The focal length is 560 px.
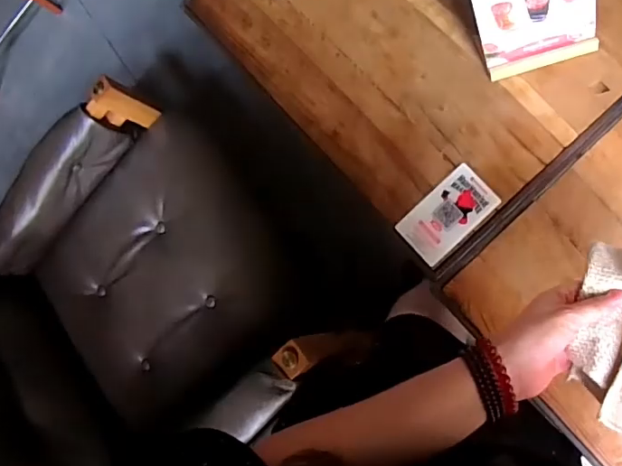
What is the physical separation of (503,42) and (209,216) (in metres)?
0.668

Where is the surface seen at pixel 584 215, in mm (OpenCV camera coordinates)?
(327, -24, 613)

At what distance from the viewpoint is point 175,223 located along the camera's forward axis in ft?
3.627

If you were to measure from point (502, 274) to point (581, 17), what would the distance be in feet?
1.110

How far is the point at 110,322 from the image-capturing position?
1101mm

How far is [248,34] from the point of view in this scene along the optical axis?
80.7 centimetres

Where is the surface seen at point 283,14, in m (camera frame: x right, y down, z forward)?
(-0.051, -0.325, 0.790)

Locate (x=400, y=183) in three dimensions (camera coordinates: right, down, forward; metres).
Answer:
(0.112, -0.063, 0.700)

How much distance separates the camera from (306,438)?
1.224ft

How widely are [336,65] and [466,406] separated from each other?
527mm

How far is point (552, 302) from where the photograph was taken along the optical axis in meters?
0.402

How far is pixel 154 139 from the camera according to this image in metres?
1.138

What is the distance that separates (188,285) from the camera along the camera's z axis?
1074mm

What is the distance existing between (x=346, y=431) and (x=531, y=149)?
1.471ft

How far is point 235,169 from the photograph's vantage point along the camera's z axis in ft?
3.753

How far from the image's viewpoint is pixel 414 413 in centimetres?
37.1
